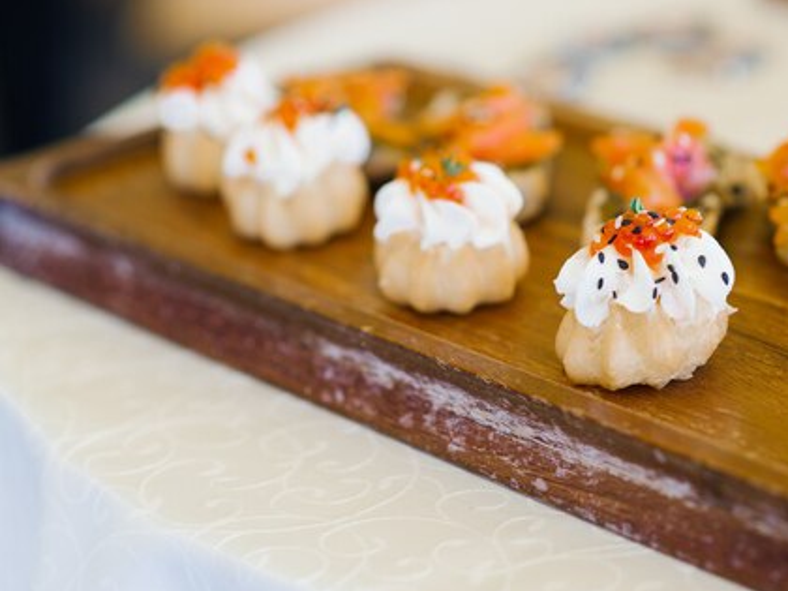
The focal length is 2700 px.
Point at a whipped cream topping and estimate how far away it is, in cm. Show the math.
Location: (648, 286)
Edge pixels: (556, 287), (732, 276)
Apparent size = sqrt((732 - 556)^2 + (287 - 276)^2) = 176 px
Real size ≈ 4.3 cm
Depth = focal length * real size / apparent size = 2700 * 4.3 / 176 = 66.0 cm
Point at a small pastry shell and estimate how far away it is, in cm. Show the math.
Location: (636, 348)
Edge pixels: (558, 353), (721, 340)
Apparent size = sqrt((721 - 558)^2 + (353 - 340)^2) = 164 px
Real size ≈ 3.9 cm
Depth = focal length * real size / apparent size = 2700 * 3.9 / 164 = 64.2 cm
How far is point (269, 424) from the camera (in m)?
0.70
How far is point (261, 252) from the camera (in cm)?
76.3
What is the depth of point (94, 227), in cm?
76.2
